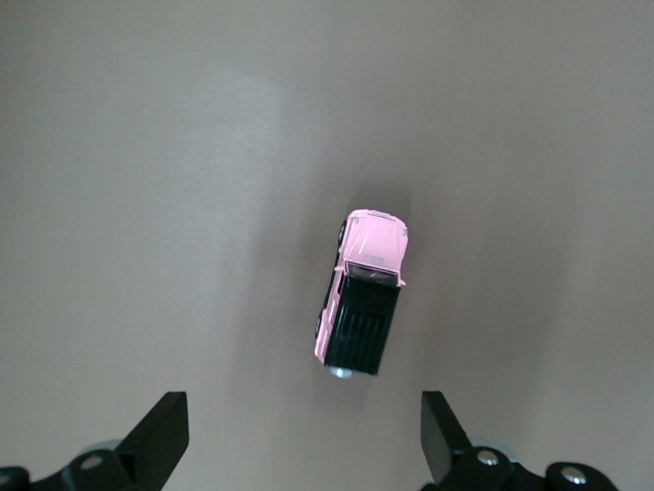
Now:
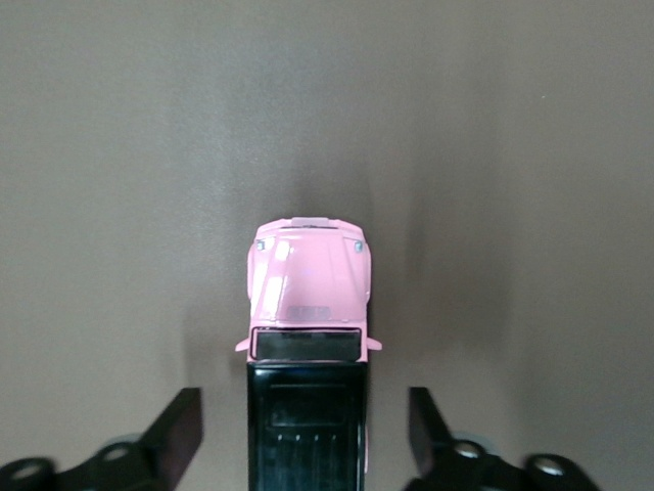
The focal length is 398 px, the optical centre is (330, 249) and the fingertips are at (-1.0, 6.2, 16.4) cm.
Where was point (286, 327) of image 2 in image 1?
[362, 264]
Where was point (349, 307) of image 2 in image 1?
[393, 261]
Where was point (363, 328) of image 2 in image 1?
[398, 273]
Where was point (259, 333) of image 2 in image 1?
[349, 264]
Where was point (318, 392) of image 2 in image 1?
[374, 295]
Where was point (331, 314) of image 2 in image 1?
[384, 263]
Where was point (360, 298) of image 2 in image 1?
[399, 258]
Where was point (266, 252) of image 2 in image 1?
[358, 224]
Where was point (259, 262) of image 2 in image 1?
[353, 229]
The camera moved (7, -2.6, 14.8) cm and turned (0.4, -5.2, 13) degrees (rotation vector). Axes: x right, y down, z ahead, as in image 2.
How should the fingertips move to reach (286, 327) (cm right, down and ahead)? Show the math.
Same point in image 1: (362, 264)
Lens distortion: small
Without the rotation = (362, 264) rotated by (-0.4, 5.2, -13) degrees = (401, 255)
Parallax in x = 401 − 286 = 115 px
Pixels from centre = 401 − 330 = 71 px
Depth = (focal length × move right − pixels from centre × move ahead) / parallax = (398 × 7 − 71 × 14.8) / 115 = (2786 − 1050.8) / 115 = 1735.2 / 115 = 15.1 cm
Right of the camera = (x − centre x) × depth / focal length = (286 − 330) × 15.1 / 398 = -1.7 cm
Down from the camera = (y − centre y) × depth / focal length = (327 − 249) × 15.1 / 398 = 3.0 cm
From the fingertips = (right, down, depth) − fingertips = (-1.7, 3.0, 15.1) − (-1.0, 6.2, 16.4) = (-0.7, -3.2, -1.3) cm
Would the fingertips close on that exact spot? no
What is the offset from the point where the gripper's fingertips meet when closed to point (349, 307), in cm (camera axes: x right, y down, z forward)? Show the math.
Same point in image 1: (393, 261)
Lens distortion: small
Without the rotation = (393, 261) rotated by (-0.4, 5.2, -13) degrees = (432, 245)
Parallax in x = 432 − 349 = 83 px
Pixels from centre = 432 − 330 = 102 px
Depth = (focal length × move right − pixels from centre × move ahead) / parallax = (398 × 7 − 102 × 14.8) / 83 = (2786 − 1509.6) / 83 = 1276.4 / 83 = 15.4 cm
Right of the camera = (x − centre x) × depth / focal length = (349 − 330) × 15.4 / 398 = 0.7 cm
Down from the camera = (y − centre y) × depth / focal length = (307 − 249) × 15.4 / 398 = 2.2 cm
From the fingertips = (right, down, depth) − fingertips = (0.7, 2.2, 15.4) − (-1.0, 6.2, 16.4) = (1.7, -4.0, -1.0) cm
Would the fingertips close on that exact spot? no
